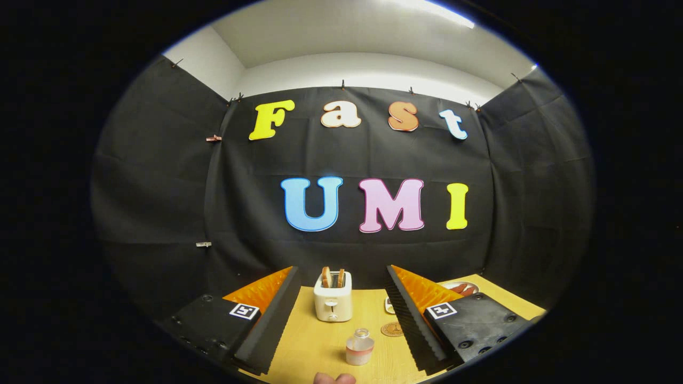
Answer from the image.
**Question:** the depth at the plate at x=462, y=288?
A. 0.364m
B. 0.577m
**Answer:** B

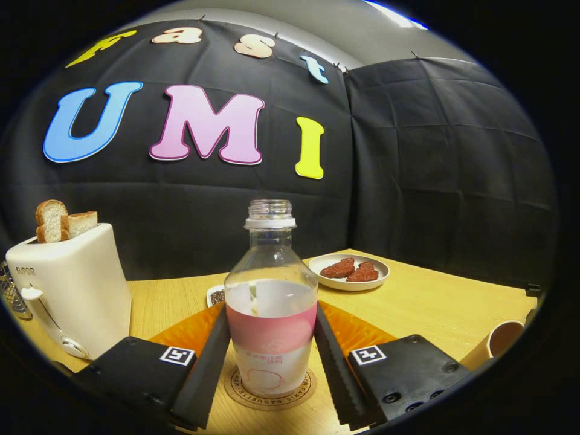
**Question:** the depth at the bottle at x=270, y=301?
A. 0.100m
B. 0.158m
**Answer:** A

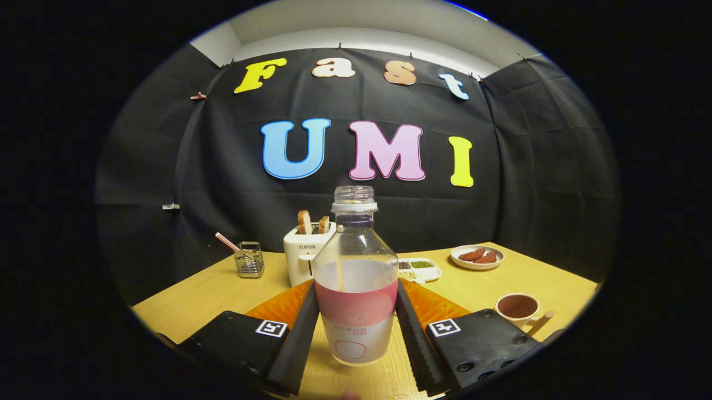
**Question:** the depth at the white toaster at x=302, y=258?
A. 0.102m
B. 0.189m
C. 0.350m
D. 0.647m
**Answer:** C

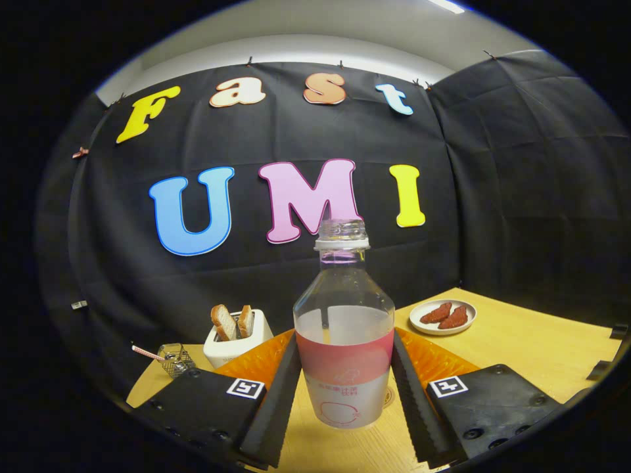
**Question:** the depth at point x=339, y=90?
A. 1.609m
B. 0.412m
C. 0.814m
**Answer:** C

